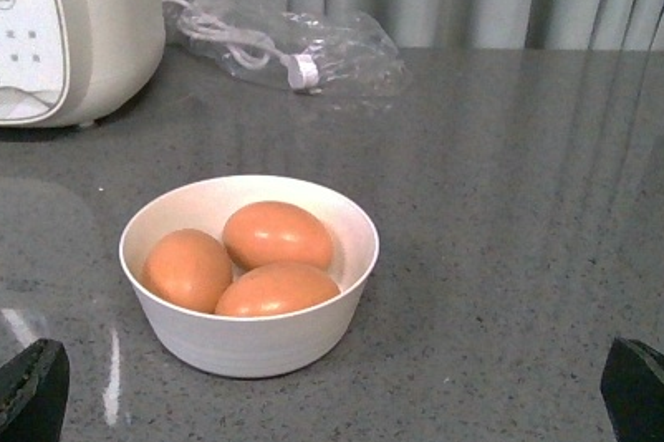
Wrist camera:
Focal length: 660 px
To look directly at the bowl at (214, 343), should a person facing the camera head-on turn left or right?
Answer: right
Would the egg at (186, 272) mostly fit inside a crop of the image's right half?
Answer: no
Should someone behind the camera, looking the same way, grab the egg at (186, 272) with their right or left hand to avoid reaching across their body?
Answer: left
